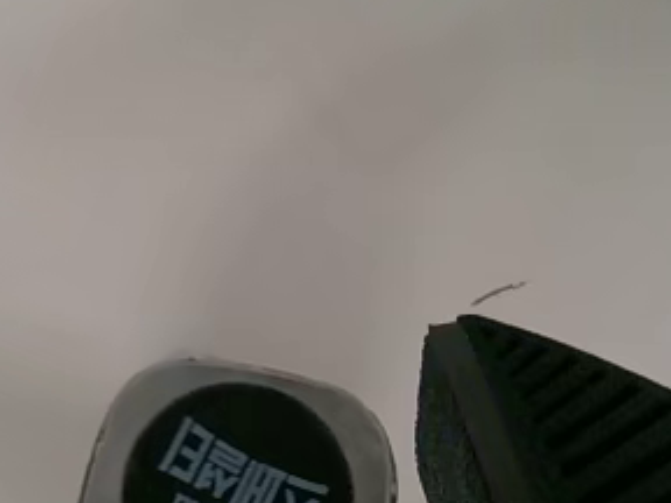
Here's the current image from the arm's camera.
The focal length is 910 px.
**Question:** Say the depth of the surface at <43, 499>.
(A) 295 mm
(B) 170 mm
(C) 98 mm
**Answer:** A

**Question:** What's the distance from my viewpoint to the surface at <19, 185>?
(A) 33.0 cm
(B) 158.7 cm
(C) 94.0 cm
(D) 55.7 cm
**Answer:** A

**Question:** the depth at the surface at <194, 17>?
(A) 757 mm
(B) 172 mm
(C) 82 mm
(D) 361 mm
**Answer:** D

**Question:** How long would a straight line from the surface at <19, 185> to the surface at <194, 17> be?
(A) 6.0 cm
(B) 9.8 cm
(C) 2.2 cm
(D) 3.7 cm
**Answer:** B

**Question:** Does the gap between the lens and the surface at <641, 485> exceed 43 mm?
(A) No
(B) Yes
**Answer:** B

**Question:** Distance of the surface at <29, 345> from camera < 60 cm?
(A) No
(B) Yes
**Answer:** B

